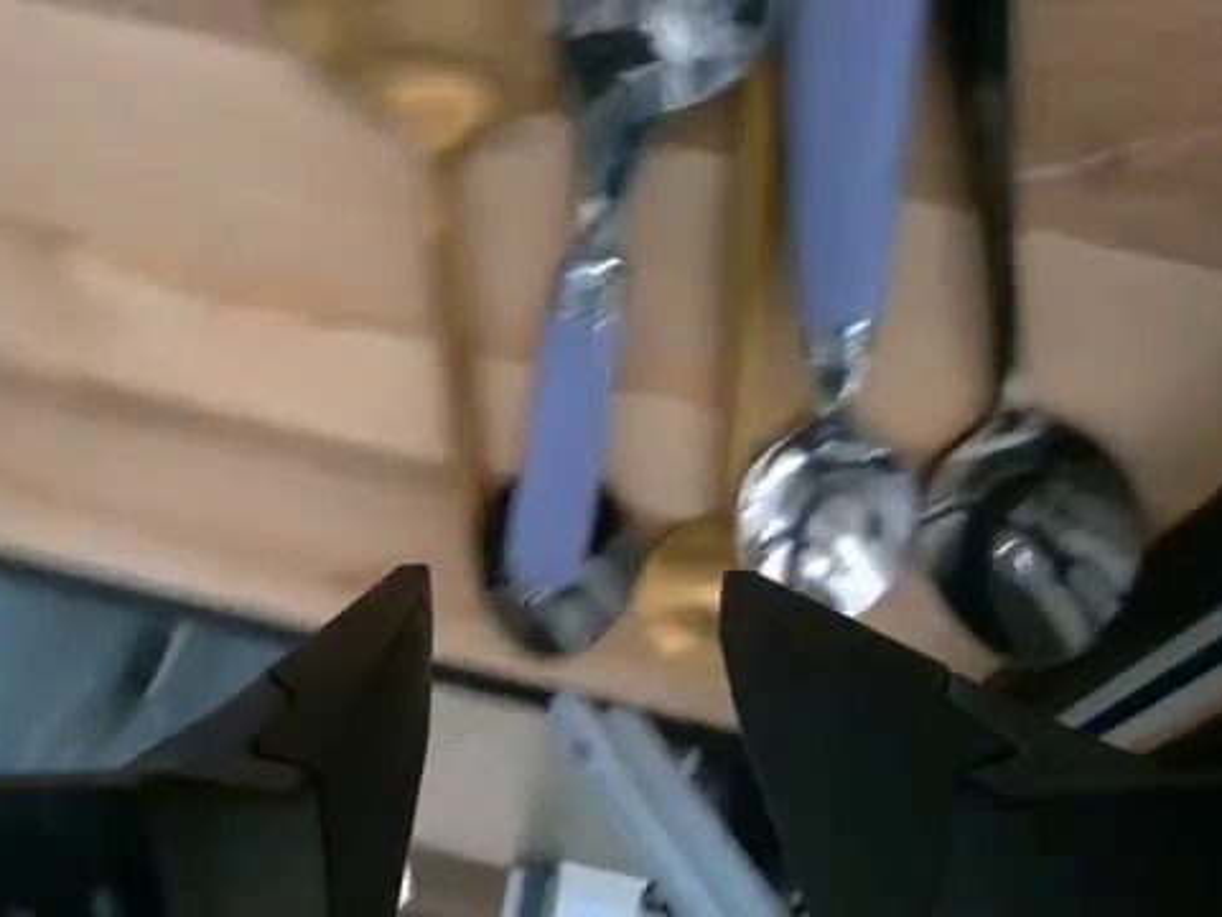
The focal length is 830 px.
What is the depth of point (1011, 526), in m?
0.16
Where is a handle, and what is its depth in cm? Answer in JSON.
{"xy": [856, 36], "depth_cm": 10.5}
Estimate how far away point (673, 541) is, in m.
0.19
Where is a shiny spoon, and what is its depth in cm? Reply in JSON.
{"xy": [653, 52], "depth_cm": 11.4}
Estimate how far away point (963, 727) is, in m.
0.07
